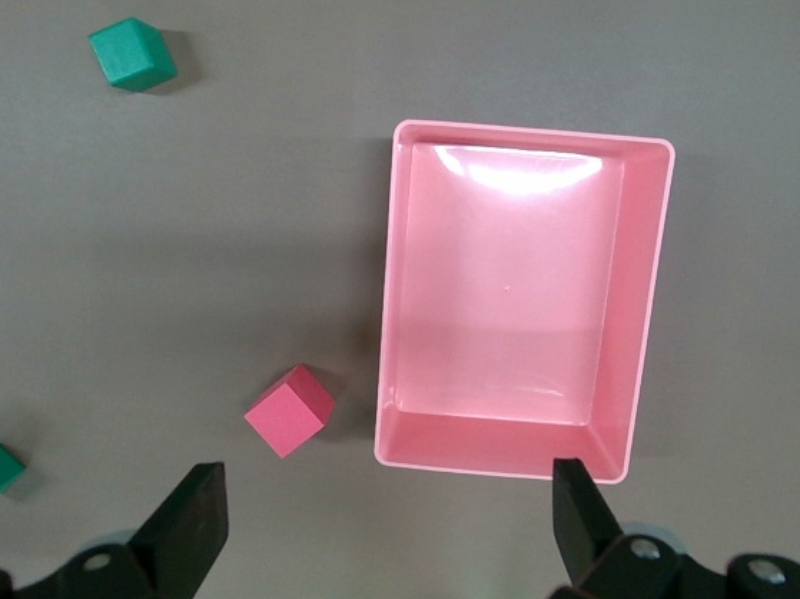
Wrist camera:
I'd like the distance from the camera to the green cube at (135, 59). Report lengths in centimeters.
Close to 51.9cm.

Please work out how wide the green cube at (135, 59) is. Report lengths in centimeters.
About 6.3cm.

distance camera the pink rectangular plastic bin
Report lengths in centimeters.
Roughly 57.9cm.

